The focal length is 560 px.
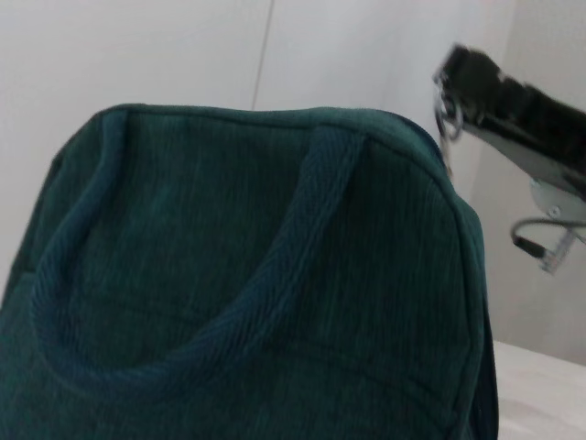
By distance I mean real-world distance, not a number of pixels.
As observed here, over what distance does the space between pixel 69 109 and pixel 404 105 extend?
72.3 centimetres

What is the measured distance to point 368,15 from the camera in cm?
86.2

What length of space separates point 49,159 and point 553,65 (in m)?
1.430

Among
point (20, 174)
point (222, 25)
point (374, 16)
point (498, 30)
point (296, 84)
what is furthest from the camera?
point (498, 30)

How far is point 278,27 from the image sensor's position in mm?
683

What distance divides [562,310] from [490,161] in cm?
44.6

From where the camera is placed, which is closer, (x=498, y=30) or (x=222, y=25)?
(x=222, y=25)

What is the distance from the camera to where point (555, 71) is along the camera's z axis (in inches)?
59.23

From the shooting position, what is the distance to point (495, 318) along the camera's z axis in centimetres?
159.8

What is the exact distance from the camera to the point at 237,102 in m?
0.649

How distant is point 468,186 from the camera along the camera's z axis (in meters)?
1.582

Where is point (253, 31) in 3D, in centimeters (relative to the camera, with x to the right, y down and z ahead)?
(-3.9, -22.0, 64.5)

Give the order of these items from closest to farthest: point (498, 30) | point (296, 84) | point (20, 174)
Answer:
point (20, 174)
point (296, 84)
point (498, 30)

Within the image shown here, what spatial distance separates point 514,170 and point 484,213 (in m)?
0.142

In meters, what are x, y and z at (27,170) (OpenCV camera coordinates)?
(-0.206, -0.041, 0.449)

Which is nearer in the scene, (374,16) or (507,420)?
(507,420)

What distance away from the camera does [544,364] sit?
0.724 meters

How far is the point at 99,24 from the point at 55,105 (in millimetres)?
81

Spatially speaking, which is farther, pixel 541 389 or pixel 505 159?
pixel 505 159

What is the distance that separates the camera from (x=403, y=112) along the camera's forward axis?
1.062 m

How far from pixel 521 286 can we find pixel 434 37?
793mm

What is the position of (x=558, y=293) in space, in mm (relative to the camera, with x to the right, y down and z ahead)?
(729, 191, 1509)

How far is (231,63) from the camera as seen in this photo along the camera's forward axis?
62.5 cm
